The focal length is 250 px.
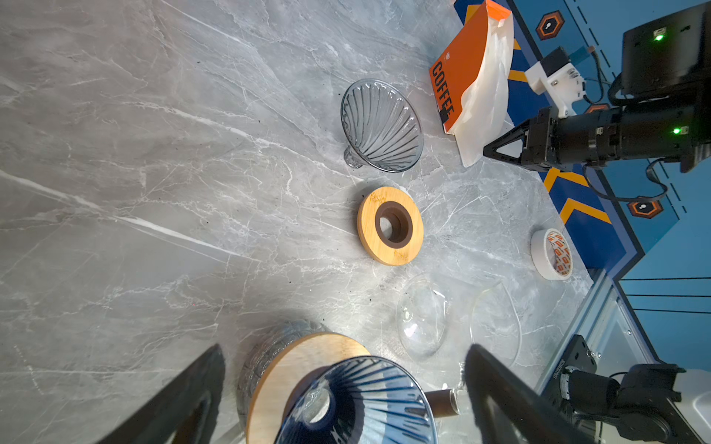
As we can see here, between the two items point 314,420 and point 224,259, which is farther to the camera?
point 224,259

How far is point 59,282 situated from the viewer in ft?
0.679

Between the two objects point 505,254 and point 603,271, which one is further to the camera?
point 603,271

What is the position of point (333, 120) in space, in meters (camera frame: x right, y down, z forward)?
(-0.018, -0.130, 0.359)

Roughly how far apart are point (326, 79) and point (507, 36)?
28.1cm

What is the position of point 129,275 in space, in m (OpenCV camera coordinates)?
(-0.198, 0.050, 0.227)

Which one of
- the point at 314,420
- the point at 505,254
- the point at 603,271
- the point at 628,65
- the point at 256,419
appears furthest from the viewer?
the point at 603,271

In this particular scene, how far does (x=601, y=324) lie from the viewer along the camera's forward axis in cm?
53.4

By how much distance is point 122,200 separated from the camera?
237 millimetres

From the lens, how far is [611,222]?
549 millimetres

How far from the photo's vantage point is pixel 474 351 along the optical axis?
9.2 centimetres

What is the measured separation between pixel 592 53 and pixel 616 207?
30.2 centimetres

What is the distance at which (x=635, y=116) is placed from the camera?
26.5 centimetres

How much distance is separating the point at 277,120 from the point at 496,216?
41.5 cm

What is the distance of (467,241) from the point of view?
0.419 m

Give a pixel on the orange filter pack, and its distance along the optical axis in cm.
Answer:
[461,69], 40.7 cm

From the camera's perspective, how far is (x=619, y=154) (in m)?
0.279

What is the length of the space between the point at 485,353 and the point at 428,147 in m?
0.389
